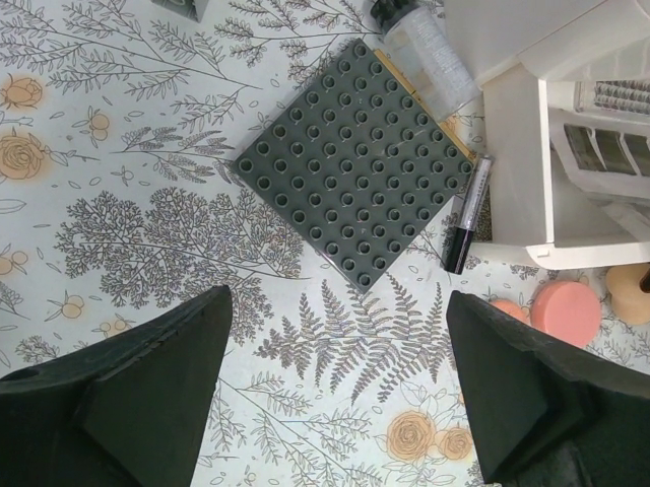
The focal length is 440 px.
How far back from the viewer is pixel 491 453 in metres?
0.107

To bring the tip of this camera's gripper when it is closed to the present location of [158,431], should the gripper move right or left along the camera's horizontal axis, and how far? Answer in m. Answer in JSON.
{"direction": "left", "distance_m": 0.040}

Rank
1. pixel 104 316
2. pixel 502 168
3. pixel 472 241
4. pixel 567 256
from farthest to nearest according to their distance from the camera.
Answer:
pixel 472 241
pixel 502 168
pixel 104 316
pixel 567 256

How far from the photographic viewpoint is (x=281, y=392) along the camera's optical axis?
31.0 cm

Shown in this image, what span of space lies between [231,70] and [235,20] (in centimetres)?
3.3

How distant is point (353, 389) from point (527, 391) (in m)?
0.248

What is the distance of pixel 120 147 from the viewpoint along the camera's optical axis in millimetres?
284

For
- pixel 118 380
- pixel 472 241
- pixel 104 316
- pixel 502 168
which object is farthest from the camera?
pixel 472 241

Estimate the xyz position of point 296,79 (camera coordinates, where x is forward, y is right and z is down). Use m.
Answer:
(0.303, -0.020, -0.113)

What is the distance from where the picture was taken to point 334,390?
0.317 meters

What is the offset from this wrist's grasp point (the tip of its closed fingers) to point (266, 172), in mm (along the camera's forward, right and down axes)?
(143, -43, -67)

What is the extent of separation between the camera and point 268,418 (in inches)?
12.15

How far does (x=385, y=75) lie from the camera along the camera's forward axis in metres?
0.306

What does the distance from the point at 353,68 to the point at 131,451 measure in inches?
10.91

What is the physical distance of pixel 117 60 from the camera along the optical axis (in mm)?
281

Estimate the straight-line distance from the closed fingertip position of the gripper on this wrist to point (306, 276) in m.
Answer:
0.162

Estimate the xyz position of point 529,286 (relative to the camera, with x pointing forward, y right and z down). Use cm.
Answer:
(34.6, 16.6, 3.5)

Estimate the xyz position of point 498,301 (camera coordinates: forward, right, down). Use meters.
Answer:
(0.332, 0.135, 0.045)

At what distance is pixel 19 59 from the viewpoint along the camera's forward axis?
0.271m

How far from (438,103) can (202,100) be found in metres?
0.159

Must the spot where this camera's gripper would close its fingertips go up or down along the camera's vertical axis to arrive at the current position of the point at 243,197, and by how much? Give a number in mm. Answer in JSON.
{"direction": "up", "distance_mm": 52}

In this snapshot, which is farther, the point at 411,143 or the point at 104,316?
the point at 411,143

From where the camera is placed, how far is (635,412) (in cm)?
5.4

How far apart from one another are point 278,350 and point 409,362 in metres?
0.100

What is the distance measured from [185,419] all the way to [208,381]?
0.019 metres

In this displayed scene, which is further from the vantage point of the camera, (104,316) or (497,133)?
(497,133)

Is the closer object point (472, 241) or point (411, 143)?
point (411, 143)
